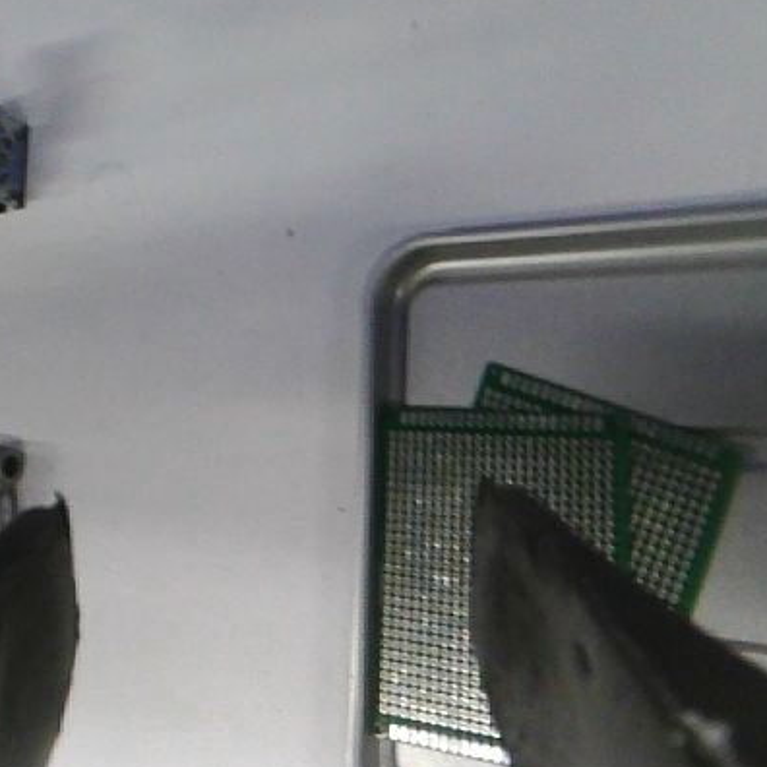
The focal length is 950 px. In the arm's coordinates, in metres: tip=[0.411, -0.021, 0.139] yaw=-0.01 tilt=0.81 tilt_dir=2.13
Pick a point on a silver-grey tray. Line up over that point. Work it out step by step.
Silver-grey tray: pixel (731, 320)
Going straight down, the gripper lands at: (551, 577)
Error right in the picture ≈ 0.046 m
Error up in the picture ≈ 0.053 m
Picture right, in the arm's axes = (cos(yaw), sin(yaw)) = (cos(-0.01), sin(-0.01)) = (1.000, -0.010)
Picture up, in the arm's axes = (-sin(yaw), cos(yaw)) = (0.010, 1.000)
Move = error right × picture right + error up × picture up = 0.046 × (1.000, -0.010) + 0.053 × (0.010, 1.000) = (0.047, 0.053) m
New position = tip + move = (0.411, -0.021) + (0.047, 0.053) = (0.458, 0.032) m
Length of the move = √(0.047² + 0.053²) = 0.071 m
Already lined up (within 0.02 m)? 0.071 ≥ 0.02, so no
